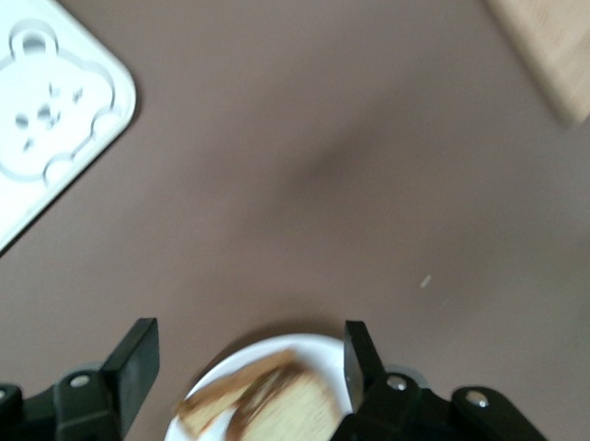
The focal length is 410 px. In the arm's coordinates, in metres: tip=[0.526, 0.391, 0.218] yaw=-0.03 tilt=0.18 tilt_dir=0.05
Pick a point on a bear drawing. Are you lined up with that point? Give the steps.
Bear drawing: at (39, 105)
Going straight down, the gripper lands at: (223, 228)
Offset right in the image ≈ -0.149 m
Offset up in the image ≈ 0.114 m
Image right, in the arm's axes = (cos(yaw), sin(yaw)) = (cos(-0.03), sin(-0.03)) = (1.000, -0.030)
Image up, in the arm's axes = (-sin(yaw), cos(yaw)) = (0.030, 1.000)
Move = offset right × image right + offset up × image up = -0.149 × (1.000, -0.030) + 0.114 × (0.030, 1.000) = (-0.146, 0.118) m
Goal = tip + move = (0.526, 0.391) + (-0.146, 0.118) = (0.380, 0.509) m
Distance to move = √((-0.146)² + 0.118²) = 0.188 m
Lined up (within 0.02 m)? 0.188 ≥ 0.02, so no
